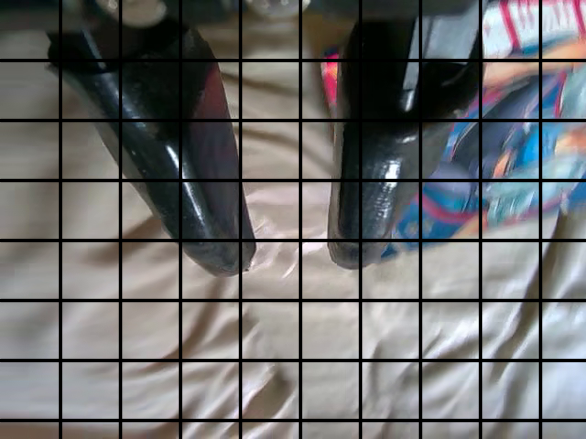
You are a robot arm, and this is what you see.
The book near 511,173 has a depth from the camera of 24.3 centimetres.
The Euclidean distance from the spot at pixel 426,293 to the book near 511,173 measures 12.3 centimetres.
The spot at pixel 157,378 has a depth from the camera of 22.6 centimetres.
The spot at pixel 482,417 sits 43.8 centimetres from the camera.
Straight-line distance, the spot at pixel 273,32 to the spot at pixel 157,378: 21.6 centimetres.
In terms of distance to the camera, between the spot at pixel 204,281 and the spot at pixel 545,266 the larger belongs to the spot at pixel 545,266.
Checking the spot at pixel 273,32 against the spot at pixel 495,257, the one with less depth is the spot at pixel 273,32.
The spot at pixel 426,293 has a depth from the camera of 31.7 centimetres.
